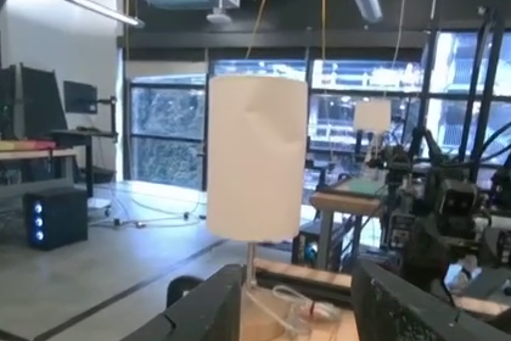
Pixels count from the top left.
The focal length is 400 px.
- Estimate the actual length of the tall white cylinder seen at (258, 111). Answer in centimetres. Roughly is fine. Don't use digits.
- Twenty-four centimetres.
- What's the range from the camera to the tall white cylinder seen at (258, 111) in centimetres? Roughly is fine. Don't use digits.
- Fifty-seven centimetres.
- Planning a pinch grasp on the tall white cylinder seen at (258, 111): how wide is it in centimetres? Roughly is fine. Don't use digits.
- Fifteen centimetres.
